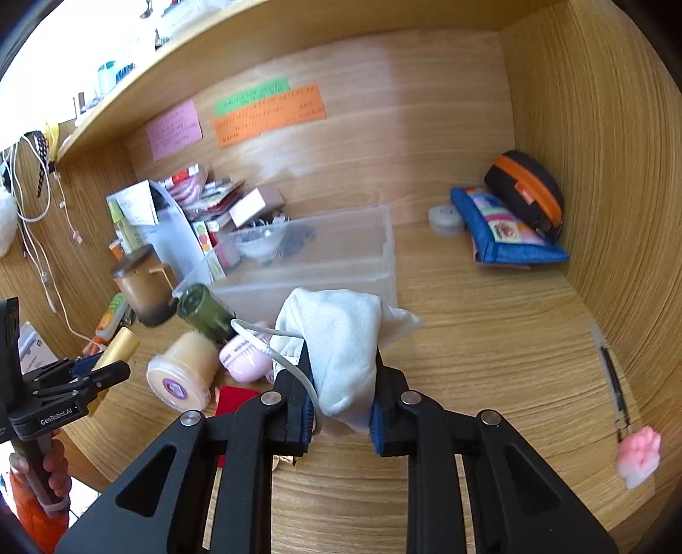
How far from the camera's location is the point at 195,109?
0.367 m

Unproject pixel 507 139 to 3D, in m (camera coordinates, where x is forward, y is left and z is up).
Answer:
(0.325, -0.289, 0.243)

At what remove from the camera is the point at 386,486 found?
140 millimetres

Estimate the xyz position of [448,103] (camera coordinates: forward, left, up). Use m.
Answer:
(0.319, -0.178, 0.287)

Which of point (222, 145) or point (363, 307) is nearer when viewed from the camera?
point (363, 307)

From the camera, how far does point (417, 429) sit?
0.063 m

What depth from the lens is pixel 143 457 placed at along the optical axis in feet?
0.142

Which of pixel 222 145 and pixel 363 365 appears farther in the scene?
pixel 222 145

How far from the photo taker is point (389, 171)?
410 millimetres

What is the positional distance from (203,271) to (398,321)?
1.017ft

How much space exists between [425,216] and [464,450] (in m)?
0.436

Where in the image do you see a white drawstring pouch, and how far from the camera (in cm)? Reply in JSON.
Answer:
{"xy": [345, 341], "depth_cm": 8.7}

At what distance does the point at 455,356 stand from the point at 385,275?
10.1 centimetres

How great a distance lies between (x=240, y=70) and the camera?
31.3 centimetres

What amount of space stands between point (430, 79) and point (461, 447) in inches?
17.84

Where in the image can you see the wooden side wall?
(596,170)

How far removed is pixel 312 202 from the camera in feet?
1.515

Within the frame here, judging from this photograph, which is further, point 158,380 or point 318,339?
point 158,380

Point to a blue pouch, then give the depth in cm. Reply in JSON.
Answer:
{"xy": [503, 230], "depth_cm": 26.2}

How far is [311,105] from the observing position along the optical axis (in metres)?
0.359
